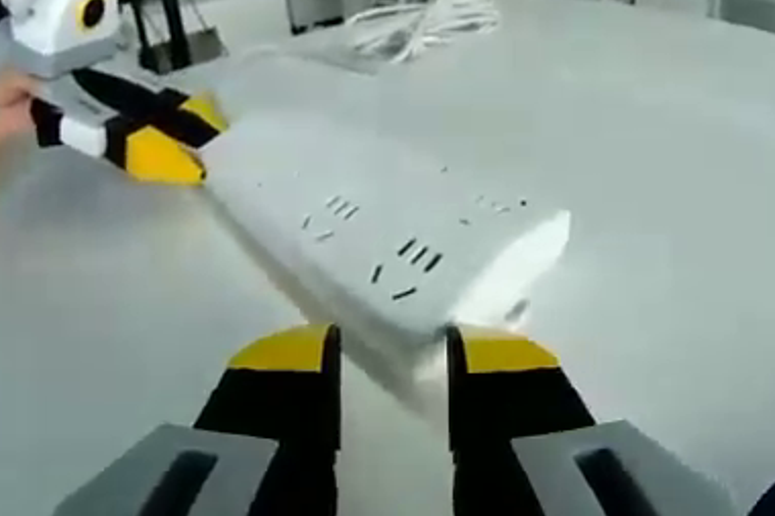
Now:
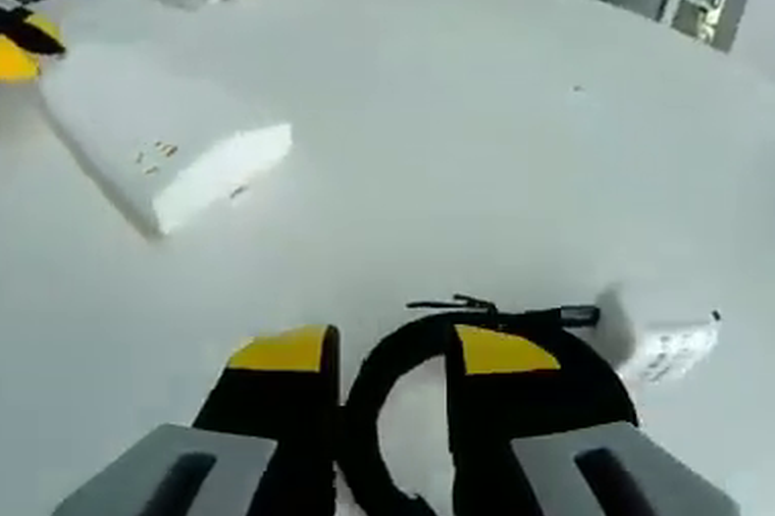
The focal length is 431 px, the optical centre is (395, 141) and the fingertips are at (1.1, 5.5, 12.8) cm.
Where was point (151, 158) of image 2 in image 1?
[401, 274]
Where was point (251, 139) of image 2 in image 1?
[531, 240]
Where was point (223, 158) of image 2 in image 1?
[504, 268]
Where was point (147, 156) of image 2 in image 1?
[391, 271]
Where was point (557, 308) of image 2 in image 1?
out of view
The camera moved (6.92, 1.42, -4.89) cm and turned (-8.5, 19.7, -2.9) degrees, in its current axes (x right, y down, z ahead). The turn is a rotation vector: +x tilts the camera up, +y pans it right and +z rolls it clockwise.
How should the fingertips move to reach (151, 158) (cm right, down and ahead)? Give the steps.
Match in image 1: (401, 274)
Lens distortion: too large to triangulate
Depth by eye ≈ 21.8 cm
Right of the camera ≈ -13.9 cm
Down from the camera ≈ 0.9 cm
Offset = (right, down, depth) - fingertips = (-13.9, 0.9, 21.8) - (1.1, 5.5, 12.8) = (-15.0, -4.6, 9.0) cm
Between the fingers? no
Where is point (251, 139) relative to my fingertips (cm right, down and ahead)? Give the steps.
Match in image 1: (531, 240)
Lens distortion: too large to triangulate
Depth by eye ≈ 23.7 cm
Right of the camera ≈ -8.2 cm
Down from the camera ≈ -0.1 cm
Offset = (right, down, depth) - fingertips = (-8.2, -0.1, 23.7) - (1.1, 5.5, 12.8) = (-9.3, -5.6, 10.9) cm
Between the fingers? no
